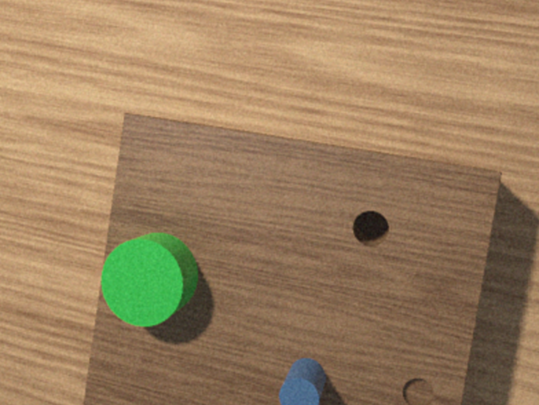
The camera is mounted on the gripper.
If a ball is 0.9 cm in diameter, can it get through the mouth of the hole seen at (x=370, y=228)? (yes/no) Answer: yes
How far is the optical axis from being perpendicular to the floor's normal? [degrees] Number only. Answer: 77
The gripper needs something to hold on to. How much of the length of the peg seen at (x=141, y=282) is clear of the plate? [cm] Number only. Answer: 2.0
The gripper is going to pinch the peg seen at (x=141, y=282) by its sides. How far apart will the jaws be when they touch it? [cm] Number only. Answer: 3.7
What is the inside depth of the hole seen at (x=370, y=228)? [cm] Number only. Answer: 2.6
